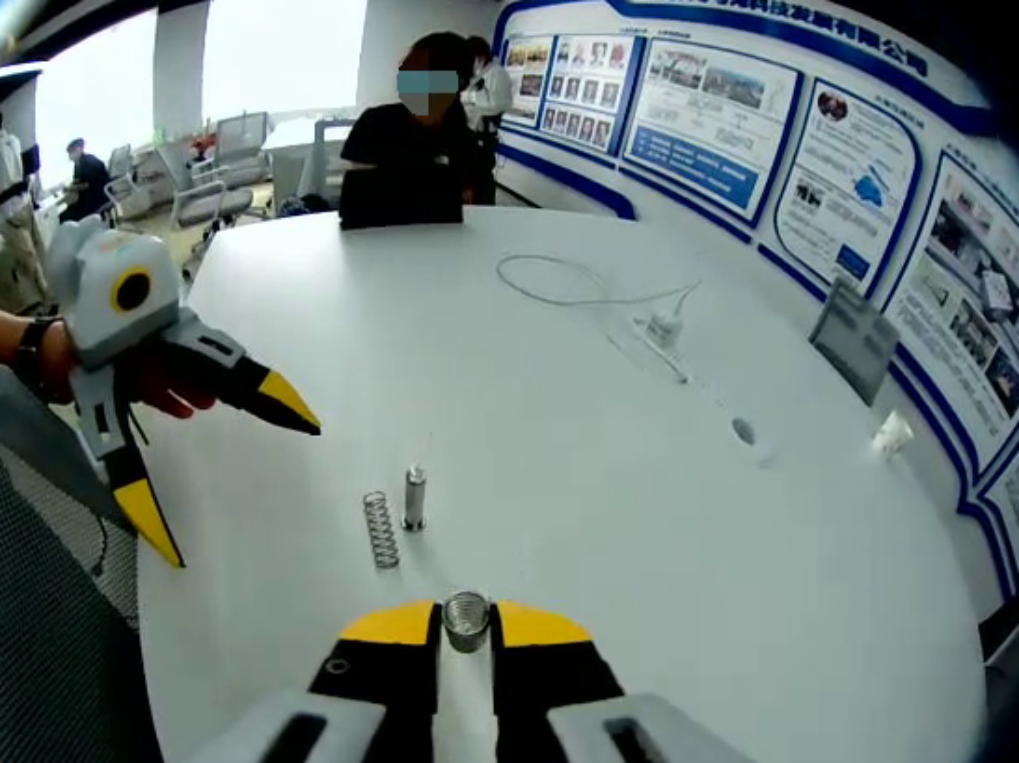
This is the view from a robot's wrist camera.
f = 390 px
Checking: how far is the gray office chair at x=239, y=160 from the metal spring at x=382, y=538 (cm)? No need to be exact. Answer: 319 centimeters
